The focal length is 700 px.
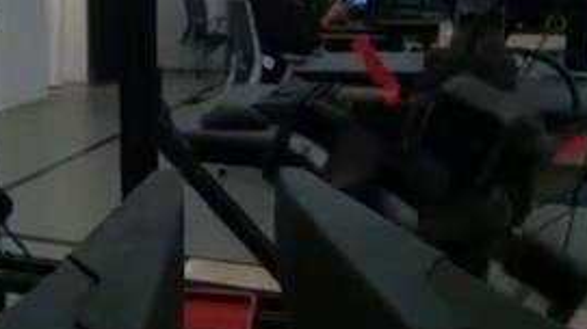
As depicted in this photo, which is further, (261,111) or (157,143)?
(261,111)

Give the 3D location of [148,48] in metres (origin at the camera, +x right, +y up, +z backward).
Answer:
(-0.157, 0.125, -0.748)

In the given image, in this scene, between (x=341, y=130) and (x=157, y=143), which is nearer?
(x=341, y=130)

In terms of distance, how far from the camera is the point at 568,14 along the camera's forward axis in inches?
58.75

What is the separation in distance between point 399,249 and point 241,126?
3.792ft

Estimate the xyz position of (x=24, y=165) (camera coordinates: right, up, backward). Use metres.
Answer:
(-1.549, -0.018, -3.937)

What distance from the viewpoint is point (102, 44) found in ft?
18.235

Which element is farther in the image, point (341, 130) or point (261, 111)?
point (261, 111)

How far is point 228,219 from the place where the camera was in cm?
79.0

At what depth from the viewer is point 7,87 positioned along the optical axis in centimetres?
506.2

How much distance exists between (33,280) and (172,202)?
2.836 ft

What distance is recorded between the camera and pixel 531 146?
0.416 metres

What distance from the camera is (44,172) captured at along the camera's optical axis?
3880mm

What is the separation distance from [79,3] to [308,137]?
212.30 inches

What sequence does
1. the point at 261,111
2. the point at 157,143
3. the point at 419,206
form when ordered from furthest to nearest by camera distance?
the point at 261,111 > the point at 157,143 > the point at 419,206

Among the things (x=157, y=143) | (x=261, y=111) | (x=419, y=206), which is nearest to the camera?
(x=419, y=206)

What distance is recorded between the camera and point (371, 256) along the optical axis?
80 millimetres

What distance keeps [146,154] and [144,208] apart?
2.307ft

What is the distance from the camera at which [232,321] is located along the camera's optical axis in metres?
0.745

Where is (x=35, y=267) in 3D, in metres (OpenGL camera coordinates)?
(-0.332, -0.135, -0.893)

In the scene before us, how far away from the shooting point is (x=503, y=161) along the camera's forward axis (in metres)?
0.418

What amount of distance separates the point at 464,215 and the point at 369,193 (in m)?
0.051

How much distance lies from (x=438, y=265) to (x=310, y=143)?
14.99 inches
